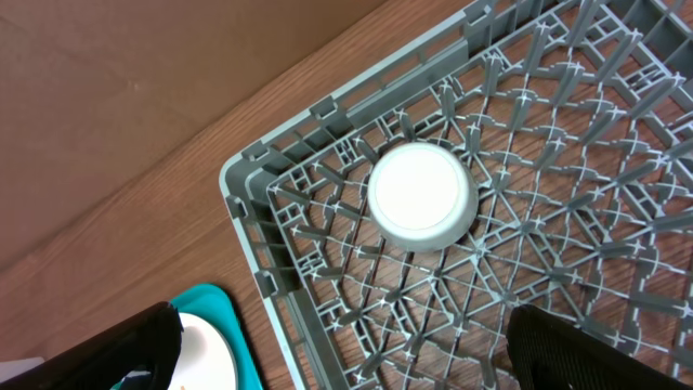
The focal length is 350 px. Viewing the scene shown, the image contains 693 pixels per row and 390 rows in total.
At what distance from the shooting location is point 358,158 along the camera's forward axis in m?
0.449

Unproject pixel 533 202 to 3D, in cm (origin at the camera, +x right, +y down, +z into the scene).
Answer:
(20.6, 0.9, 38.0)

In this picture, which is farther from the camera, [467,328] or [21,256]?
[21,256]

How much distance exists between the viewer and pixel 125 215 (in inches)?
23.07

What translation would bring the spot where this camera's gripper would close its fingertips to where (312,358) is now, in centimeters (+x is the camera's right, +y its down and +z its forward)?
(-3.3, 14.0, 27.7)

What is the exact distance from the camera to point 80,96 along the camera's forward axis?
421mm

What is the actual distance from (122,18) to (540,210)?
488 mm

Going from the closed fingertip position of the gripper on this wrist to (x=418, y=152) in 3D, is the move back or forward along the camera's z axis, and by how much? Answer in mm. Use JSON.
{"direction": "forward", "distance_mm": 252}

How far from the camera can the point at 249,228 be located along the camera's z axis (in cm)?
41.2

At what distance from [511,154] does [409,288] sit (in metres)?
0.188

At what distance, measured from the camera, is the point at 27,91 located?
387 mm

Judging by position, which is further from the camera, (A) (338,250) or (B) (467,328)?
(A) (338,250)

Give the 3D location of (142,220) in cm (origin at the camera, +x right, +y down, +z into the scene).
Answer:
(-32.9, 4.4, 57.1)

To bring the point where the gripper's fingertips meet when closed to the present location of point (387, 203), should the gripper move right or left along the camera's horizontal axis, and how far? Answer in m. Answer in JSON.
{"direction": "right", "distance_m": 0.043}

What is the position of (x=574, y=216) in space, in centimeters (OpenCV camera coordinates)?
(24.2, 2.4, 36.5)

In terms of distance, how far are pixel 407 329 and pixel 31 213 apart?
0.611 meters

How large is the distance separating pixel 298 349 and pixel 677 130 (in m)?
0.459

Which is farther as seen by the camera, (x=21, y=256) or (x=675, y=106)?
(x=21, y=256)

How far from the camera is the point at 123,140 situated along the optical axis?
513 mm

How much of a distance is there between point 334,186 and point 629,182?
1.048 ft

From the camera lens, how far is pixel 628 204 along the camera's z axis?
349mm

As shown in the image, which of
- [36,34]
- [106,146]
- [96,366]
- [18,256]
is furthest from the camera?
[18,256]

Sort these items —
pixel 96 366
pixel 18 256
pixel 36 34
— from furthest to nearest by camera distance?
1. pixel 18 256
2. pixel 36 34
3. pixel 96 366

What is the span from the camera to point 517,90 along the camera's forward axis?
0.393m

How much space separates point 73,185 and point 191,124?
210 mm

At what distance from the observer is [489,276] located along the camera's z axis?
1.251 ft

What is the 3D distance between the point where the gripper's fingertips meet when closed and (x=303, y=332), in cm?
31.3
